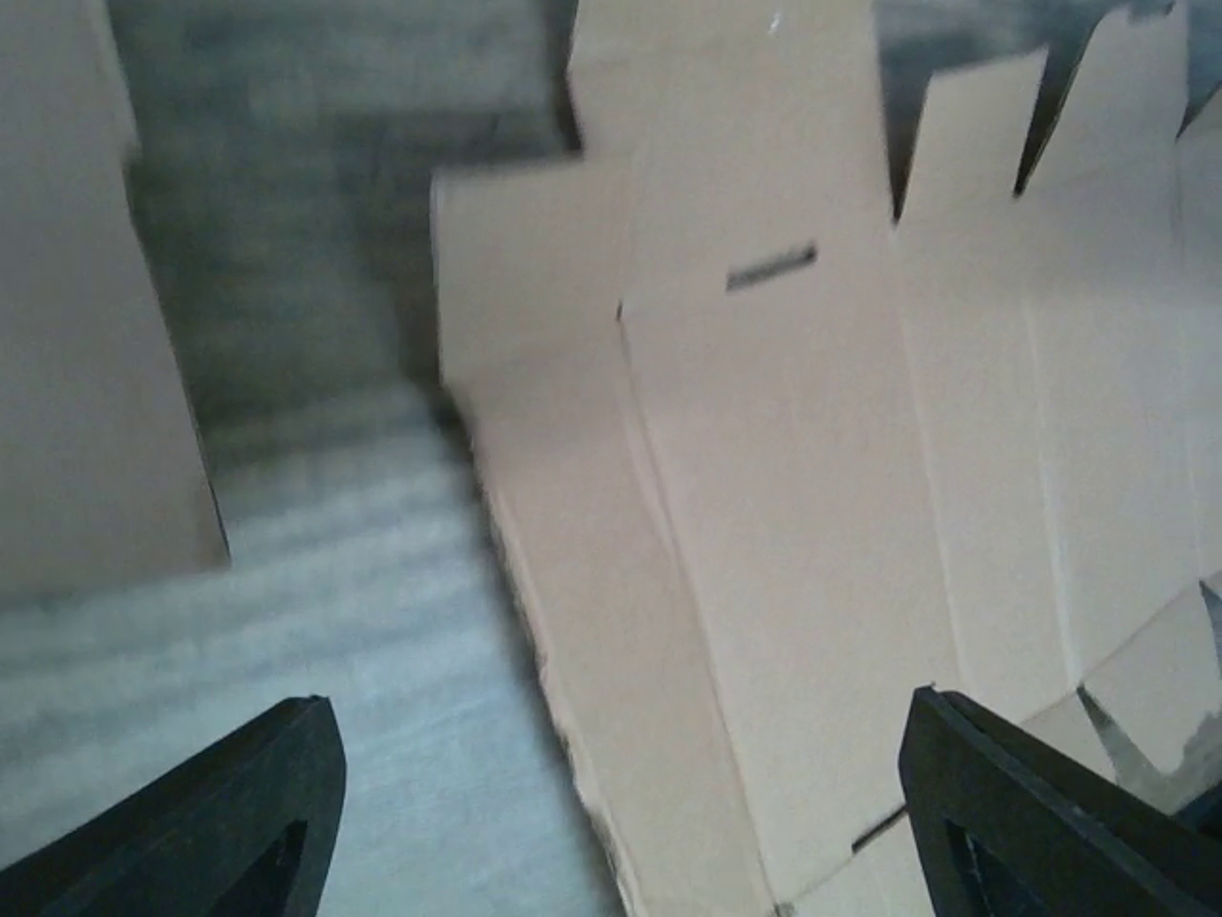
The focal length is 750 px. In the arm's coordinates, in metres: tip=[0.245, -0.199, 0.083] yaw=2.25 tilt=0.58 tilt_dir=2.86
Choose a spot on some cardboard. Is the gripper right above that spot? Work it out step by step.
Cardboard: at (821, 457)
Going straight down, the gripper lands at: (454, 588)
Error right in the image ≈ 0.104 m
Error up in the image ≈ 0.024 m
Image right, in the arm's axes = (cos(yaw), sin(yaw)) = (cos(2.25), sin(2.25)) = (-0.628, 0.778)
Image up, in the arm's axes = (-sin(yaw), cos(yaw)) = (-0.778, -0.628)
Move = error right × image right + error up × image up = 0.104 × (-0.628, 0.778) + 0.024 × (-0.778, -0.628) = (-0.084, 0.066) m
Goal = tip + move = (0.245, -0.199) + (-0.084, 0.066) = (0.161, -0.133) m
Length of the move = √((-0.084)² + 0.066²) = 0.107 m
Lined up (within 0.02 m)? 0.107 ≥ 0.02, so no
